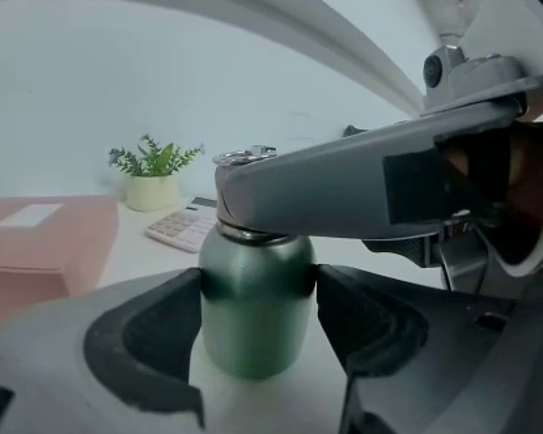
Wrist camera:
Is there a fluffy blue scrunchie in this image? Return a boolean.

False

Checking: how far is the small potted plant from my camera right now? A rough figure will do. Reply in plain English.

Seen from the camera, the small potted plant lies at a depth of 0.41 m.

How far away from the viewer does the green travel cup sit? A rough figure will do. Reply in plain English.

Seen from the camera, the green travel cup lies at a depth of 0.09 m.

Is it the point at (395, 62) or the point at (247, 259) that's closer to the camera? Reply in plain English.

For the point at (395, 62) versus the point at (247, 259), closer to the camera is the point at (247, 259).

